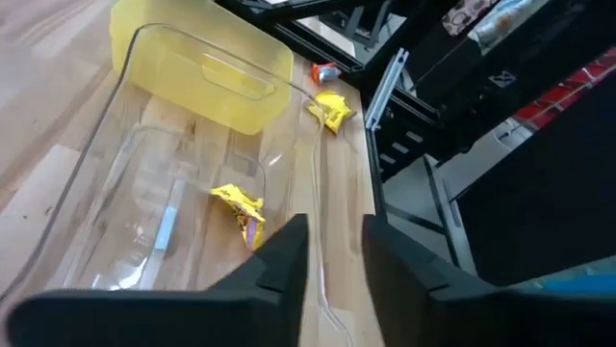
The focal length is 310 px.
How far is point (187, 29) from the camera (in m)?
0.383
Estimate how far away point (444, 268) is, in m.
0.068
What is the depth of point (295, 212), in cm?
36.1
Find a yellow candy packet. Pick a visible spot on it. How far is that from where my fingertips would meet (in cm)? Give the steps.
Where the fingertips would meet: at (338, 230), depth: about 11.0 cm
Yellow candy packet: at (337, 110), depth: about 50.6 cm
Ahead = object depth - fingertip depth = 50.6 - 11.0 = 39.6 cm
Right of the fingertips: about 3.4 cm
Down from the fingertips: about -12.6 cm
Total distance = sqrt(ahead^2 + right^2 + down^2) = sqrt(39.6^2 + 3.4^2 + (-12.6)^2) = 41.7 cm
